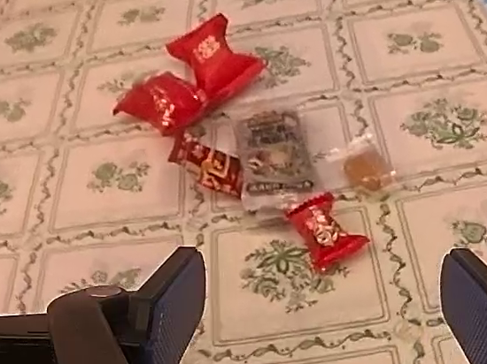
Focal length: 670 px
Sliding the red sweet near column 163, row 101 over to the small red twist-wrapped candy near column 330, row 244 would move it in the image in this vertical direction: down.
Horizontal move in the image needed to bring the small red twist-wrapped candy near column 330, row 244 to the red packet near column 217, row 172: left.
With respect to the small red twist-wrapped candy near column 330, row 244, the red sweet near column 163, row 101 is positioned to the left in the frame.
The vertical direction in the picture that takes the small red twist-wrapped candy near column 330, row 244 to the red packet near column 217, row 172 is up.
